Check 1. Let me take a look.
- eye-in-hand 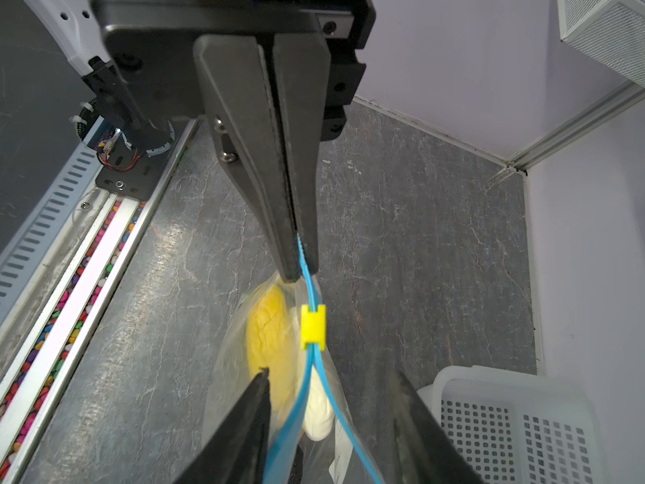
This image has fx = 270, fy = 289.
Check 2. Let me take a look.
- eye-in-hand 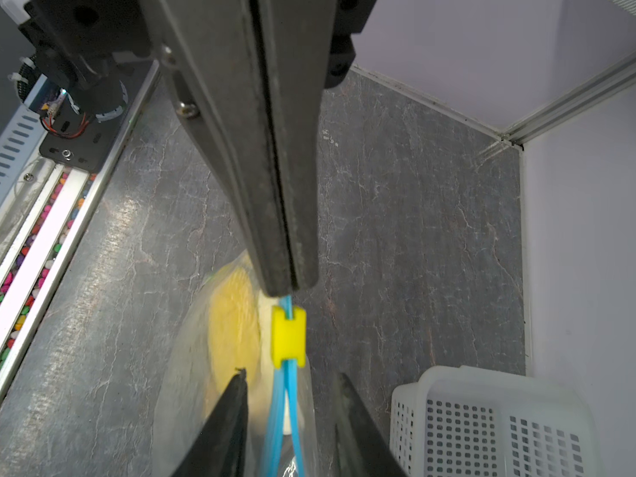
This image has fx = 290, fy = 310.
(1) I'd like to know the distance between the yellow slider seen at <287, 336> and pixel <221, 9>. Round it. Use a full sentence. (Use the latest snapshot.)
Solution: Measured in 3D, the distance from the yellow slider seen at <287, 336> to pixel <221, 9> is 7 centimetres.
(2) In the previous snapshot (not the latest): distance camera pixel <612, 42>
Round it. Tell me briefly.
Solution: The distance from the camera to pixel <612, 42> is 31 centimetres.
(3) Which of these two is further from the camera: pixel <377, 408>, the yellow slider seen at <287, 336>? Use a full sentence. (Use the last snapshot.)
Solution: Depth comparison of pixel <377, 408> and the yellow slider seen at <287, 336>: the farther is pixel <377, 408>.
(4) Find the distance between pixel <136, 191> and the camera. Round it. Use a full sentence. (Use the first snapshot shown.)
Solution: The distance between the camera and pixel <136, 191> comes out to 41 centimetres.
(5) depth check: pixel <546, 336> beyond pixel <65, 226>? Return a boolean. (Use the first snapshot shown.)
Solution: true
